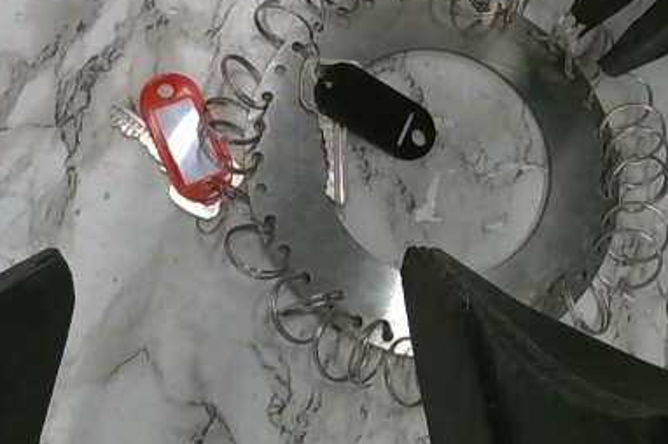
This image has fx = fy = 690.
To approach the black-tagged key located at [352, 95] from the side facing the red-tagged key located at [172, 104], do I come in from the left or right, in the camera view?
left
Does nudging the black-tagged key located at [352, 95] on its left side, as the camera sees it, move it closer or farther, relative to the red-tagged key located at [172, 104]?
farther
